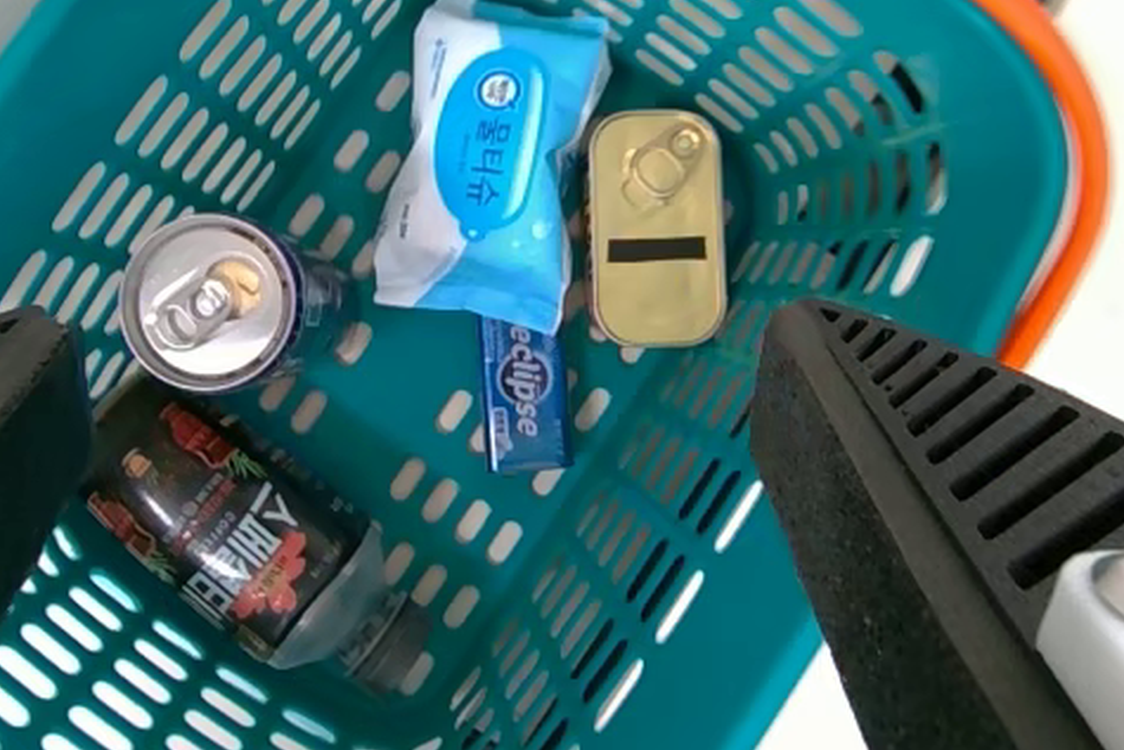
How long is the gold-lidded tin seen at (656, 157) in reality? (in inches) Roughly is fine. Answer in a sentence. The estimate for the length of the gold-lidded tin seen at (656, 157) is 4 in.
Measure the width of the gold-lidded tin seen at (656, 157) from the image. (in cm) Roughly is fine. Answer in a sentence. A grasp on the gold-lidded tin seen at (656, 157) requires a jaw opening of about 6 cm.
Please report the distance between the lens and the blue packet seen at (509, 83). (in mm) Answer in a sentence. Seen from the camera, the blue packet seen at (509, 83) lies at a depth of 390 mm.
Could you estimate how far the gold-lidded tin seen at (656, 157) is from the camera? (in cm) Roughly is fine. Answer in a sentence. From the viewpoint of this photo, the gold-lidded tin seen at (656, 157) is 40 cm away.
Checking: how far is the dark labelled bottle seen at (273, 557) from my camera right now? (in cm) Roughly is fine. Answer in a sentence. In this image, the depth of the dark labelled bottle seen at (273, 557) is roughly 36 cm.
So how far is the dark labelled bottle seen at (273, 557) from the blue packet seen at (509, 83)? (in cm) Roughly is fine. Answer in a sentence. The distance from the dark labelled bottle seen at (273, 557) to the blue packet seen at (509, 83) is 21 cm.
